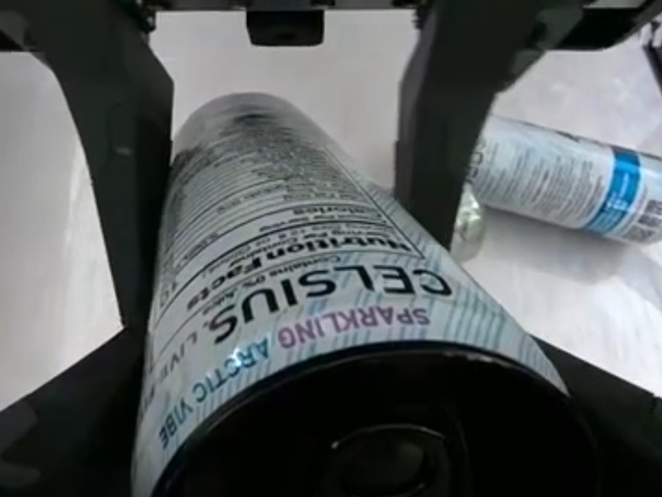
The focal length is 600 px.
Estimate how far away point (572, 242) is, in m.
0.40
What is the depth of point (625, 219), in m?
0.36
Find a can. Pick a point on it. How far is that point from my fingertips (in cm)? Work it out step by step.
Where the fingertips would meet: pixel (309, 347), depth ~ 11.0 cm
Can: pixel (568, 180), depth ~ 35.7 cm
Ahead = object depth - fingertip depth = 35.7 - 11.0 = 24.7 cm
Right of the fingertips ~ 17.8 cm
Down from the fingertips ~ -5.6 cm
Distance = sqrt(ahead**2 + right**2 + down**2) = sqrt(24.7**2 + 17.8**2 + (-5.6)**2) = 31.0 cm
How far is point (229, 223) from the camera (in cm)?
9.5
